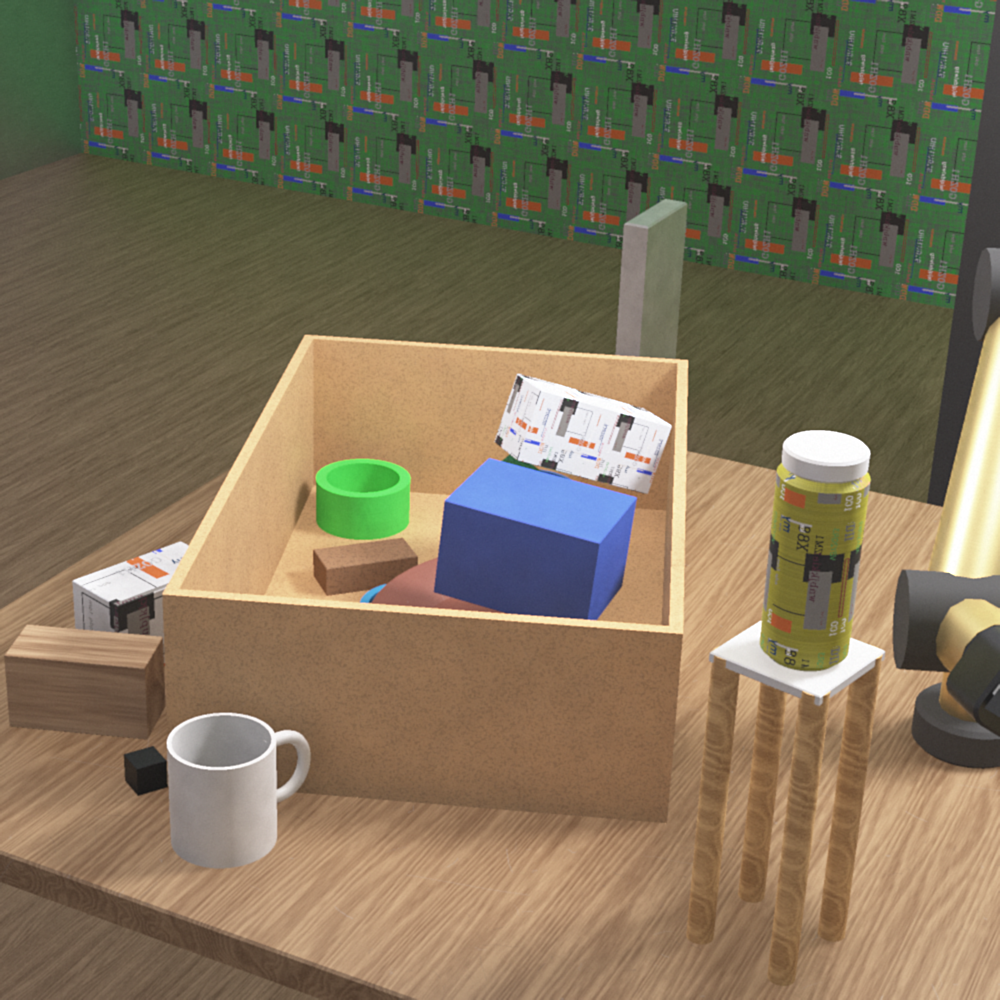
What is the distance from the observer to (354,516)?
6.502 feet

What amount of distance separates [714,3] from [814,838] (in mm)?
3688

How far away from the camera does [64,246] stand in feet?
16.73

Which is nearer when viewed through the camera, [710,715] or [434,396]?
[710,715]

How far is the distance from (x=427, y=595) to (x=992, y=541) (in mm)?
551

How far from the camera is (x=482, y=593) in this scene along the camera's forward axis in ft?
5.36

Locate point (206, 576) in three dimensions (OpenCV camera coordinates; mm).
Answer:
(-241, 63, 1612)

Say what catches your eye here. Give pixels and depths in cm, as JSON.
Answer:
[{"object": "box", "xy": [582, 434], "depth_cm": 181.6}]

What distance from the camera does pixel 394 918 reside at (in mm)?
1425

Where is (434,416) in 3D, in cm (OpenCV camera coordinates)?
(-6.9, -8.8, 206.6)

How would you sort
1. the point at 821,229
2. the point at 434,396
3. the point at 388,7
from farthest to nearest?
the point at 388,7, the point at 821,229, the point at 434,396

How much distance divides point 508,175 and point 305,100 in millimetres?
656

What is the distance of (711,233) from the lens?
5119mm

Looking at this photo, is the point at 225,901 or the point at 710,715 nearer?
the point at 710,715

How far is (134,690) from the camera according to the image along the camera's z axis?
1.62 m

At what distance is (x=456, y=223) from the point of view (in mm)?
5419

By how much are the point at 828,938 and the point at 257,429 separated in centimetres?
71.8

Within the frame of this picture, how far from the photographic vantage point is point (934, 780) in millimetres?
1622
